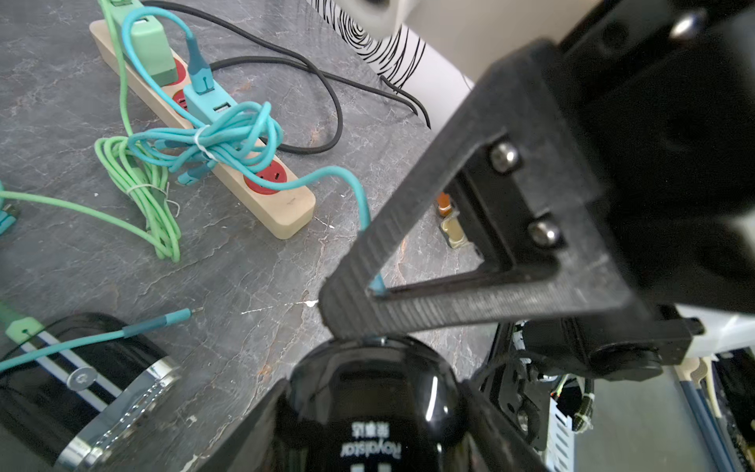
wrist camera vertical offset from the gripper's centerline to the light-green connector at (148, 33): The light-green connector at (148, 33) is 5.0 inches up.
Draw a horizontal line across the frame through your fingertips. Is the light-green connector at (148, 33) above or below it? In the frame, the light-green connector at (148, 33) is above the fingertips.
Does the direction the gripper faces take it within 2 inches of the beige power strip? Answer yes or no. no
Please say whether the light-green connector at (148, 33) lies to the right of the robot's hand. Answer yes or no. no
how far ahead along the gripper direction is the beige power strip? Approximately 6.4 inches.
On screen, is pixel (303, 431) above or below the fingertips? Pixel (303, 431) appears below the fingertips in the image.
